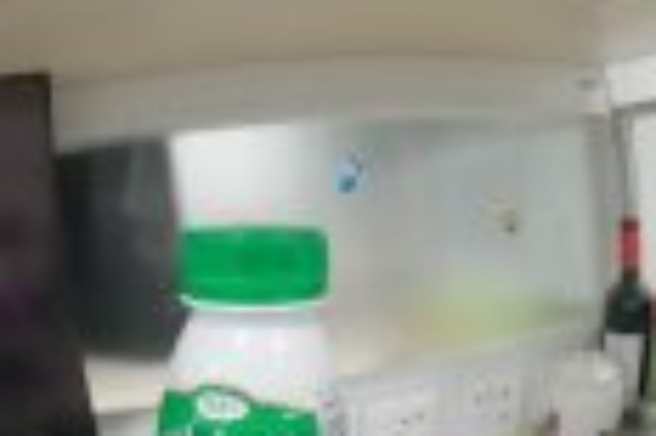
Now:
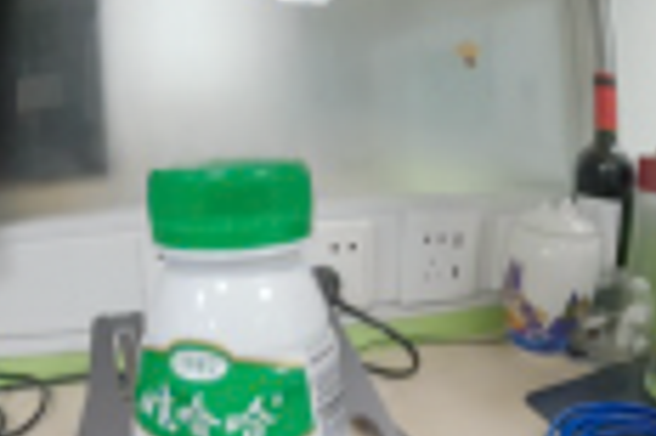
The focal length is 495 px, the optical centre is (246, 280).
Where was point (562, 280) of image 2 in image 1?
[592, 421]
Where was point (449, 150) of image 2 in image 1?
[495, 312]
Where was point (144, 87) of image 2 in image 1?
hidden
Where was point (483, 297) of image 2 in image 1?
[526, 430]
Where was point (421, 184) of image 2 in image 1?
[472, 346]
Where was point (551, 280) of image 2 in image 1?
[582, 421]
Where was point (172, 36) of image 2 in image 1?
hidden
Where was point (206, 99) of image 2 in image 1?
hidden
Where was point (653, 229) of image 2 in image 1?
out of view
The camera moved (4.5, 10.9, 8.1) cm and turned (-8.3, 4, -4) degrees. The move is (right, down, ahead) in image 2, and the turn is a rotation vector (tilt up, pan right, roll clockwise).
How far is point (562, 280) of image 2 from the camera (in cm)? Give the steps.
In image 1: (592, 421)
Lens distortion: too large to triangulate
Estimated depth: about 36.4 cm
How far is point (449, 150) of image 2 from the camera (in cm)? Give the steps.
In image 1: (495, 312)
Lens distortion: too large to triangulate
Estimated depth: about 45.5 cm
